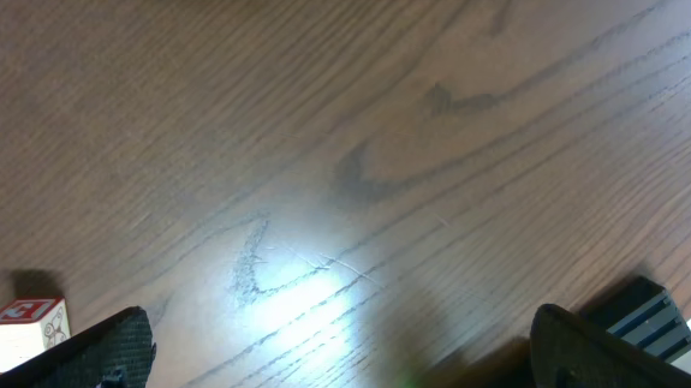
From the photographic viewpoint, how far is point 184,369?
26.1 cm

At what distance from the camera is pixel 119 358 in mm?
83

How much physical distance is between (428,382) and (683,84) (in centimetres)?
26.3

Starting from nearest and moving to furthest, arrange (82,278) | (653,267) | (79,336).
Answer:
(79,336) < (82,278) < (653,267)

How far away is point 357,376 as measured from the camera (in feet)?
0.91

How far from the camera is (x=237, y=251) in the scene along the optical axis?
0.25 metres

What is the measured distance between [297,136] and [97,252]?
0.468ft

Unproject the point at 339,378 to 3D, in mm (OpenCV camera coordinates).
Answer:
(-4, 132, 277)

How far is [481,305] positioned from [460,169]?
0.10 metres

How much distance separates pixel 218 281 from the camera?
0.25 metres

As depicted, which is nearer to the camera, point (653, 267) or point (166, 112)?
point (166, 112)

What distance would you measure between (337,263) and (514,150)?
5.33 inches

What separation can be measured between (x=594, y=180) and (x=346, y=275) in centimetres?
17.7

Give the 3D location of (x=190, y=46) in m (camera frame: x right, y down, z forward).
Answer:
(-0.086, -0.082, 0.214)

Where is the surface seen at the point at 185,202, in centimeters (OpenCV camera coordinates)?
(-9.7, 0.5, 23.4)

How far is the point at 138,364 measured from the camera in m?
0.09

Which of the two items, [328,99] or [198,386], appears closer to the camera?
[328,99]

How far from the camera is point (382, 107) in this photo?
0.23 m

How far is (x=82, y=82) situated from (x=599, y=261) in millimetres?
351

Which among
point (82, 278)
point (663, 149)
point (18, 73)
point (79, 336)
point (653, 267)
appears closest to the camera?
point (79, 336)

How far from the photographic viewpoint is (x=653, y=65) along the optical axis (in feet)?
0.82

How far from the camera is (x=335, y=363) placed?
0.27m

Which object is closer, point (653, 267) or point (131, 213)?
point (131, 213)
